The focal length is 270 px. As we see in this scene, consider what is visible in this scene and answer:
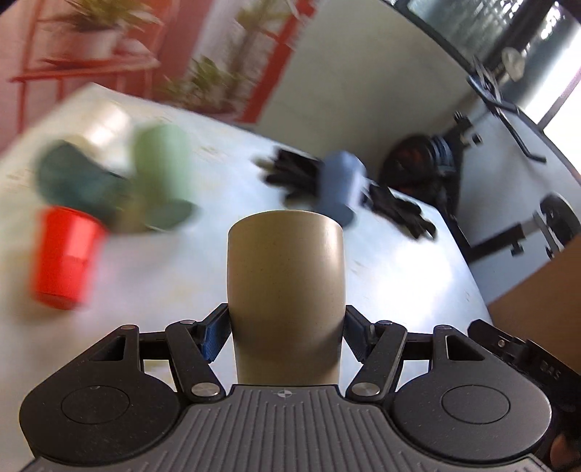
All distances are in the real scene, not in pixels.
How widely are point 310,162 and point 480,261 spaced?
102.1 centimetres

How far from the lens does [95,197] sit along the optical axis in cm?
20.1

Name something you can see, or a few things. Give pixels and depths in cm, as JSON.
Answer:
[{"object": "red cup", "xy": [65, 254], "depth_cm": 14.4}, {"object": "beige cup", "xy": [285, 276], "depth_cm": 11.3}, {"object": "light green cup", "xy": [163, 163], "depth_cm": 23.1}, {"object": "dark green cup", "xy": [76, 178], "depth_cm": 18.5}]

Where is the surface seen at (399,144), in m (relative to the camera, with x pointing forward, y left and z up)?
(1.308, -0.613, 0.547)

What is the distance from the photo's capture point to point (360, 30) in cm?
92.2

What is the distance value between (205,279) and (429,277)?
0.370 m

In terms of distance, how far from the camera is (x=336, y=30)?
3.029 feet

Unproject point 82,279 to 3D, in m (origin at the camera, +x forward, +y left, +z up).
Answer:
(0.157, 0.149, -0.024)

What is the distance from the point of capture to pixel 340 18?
2.872 feet

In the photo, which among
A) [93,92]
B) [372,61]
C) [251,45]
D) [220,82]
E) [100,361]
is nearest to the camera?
[100,361]

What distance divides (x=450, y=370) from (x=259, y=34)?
3.206 ft

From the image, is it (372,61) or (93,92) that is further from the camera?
(372,61)

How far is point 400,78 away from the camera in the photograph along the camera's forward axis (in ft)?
3.674

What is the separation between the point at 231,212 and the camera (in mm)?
313

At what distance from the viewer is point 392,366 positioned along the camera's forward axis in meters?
0.070

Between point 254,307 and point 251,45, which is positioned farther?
point 251,45

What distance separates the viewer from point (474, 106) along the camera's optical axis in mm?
1081

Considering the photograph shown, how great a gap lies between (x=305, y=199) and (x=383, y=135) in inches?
50.17
